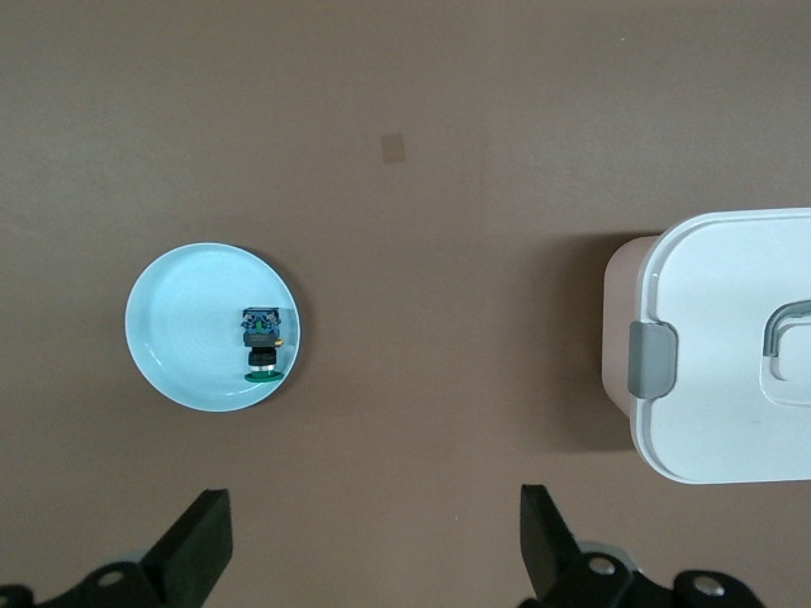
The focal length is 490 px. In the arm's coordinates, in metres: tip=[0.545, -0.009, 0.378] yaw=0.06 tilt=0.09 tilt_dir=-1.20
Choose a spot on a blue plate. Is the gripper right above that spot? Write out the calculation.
Blue plate: at (186, 300)
Where the gripper would land: (390, 304)
Error right in the picture: about -0.220 m
Error up in the picture: about 0.009 m
Picture right, in the arm's axes = (cos(yaw), sin(yaw)) = (cos(0.06), sin(0.06)) = (0.998, 0.060)
Picture up, in the arm's axes = (-sin(yaw), cos(yaw)) = (-0.060, 0.998)
Move = error right * picture right + error up * picture up = -0.220 * (0.998, 0.060) + 0.009 * (-0.060, 0.998) = (-0.220, -0.004) m
New position = tip + move = (0.545, -0.009) + (-0.220, -0.004) = (0.325, -0.013) m
Length of the move = sqrt((-0.220)^2 + (-0.004)^2) = 0.220 m
Lined up (within 0.02 m)? 0.220 >= 0.02, so no
